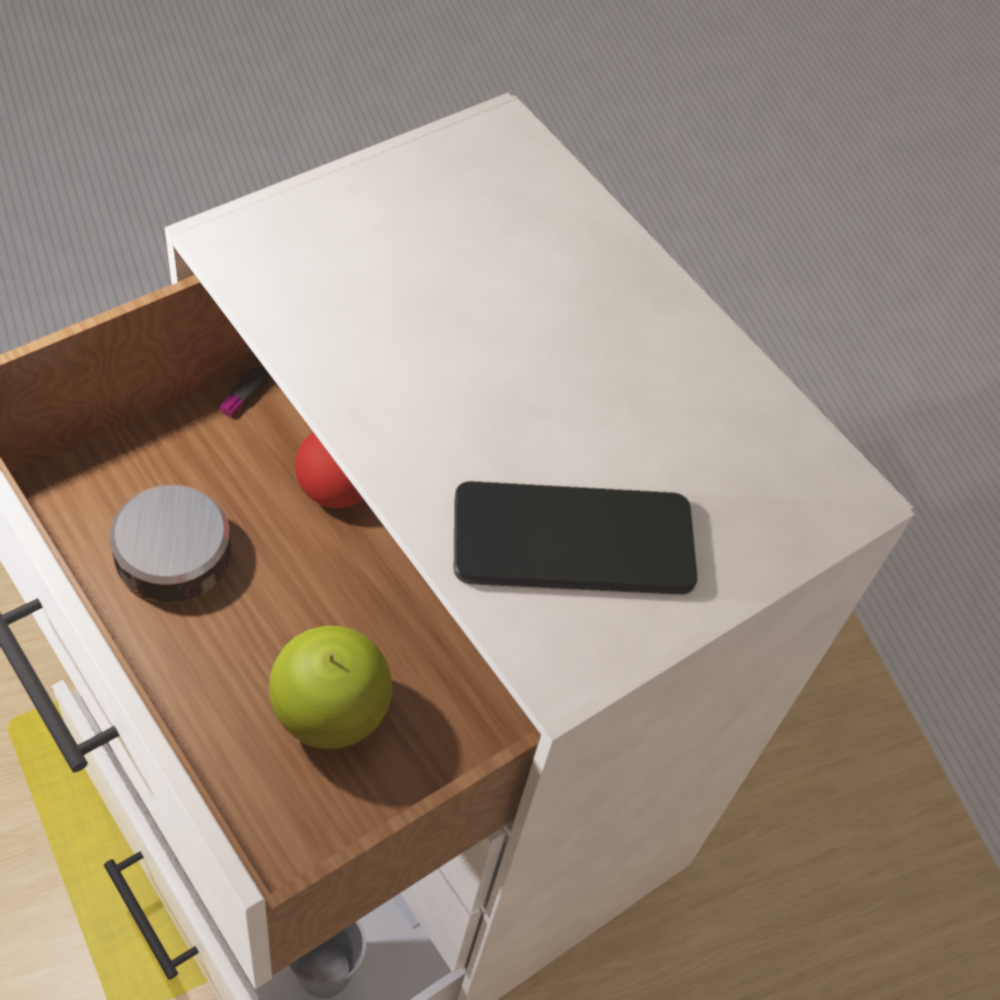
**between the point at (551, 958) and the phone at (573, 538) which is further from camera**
the point at (551, 958)

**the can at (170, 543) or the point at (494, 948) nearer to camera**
the can at (170, 543)

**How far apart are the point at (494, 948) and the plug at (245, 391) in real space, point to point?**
0.510 m

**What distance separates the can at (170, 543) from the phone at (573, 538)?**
0.310 m

